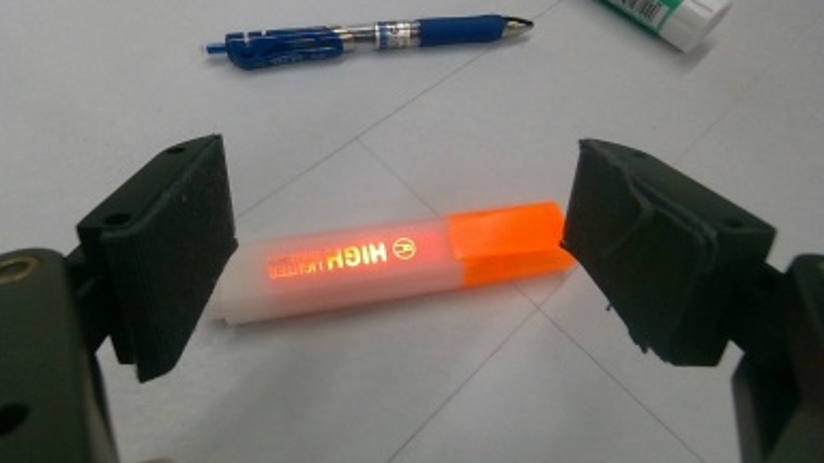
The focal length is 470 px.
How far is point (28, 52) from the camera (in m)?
0.206
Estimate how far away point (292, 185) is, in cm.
17.5
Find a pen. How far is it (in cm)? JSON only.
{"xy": [269, 48], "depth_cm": 20.1}
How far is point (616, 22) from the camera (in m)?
0.227
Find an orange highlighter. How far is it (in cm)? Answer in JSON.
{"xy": [322, 271], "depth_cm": 14.5}
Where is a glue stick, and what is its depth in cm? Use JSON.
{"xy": [670, 3], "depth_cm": 20.4}
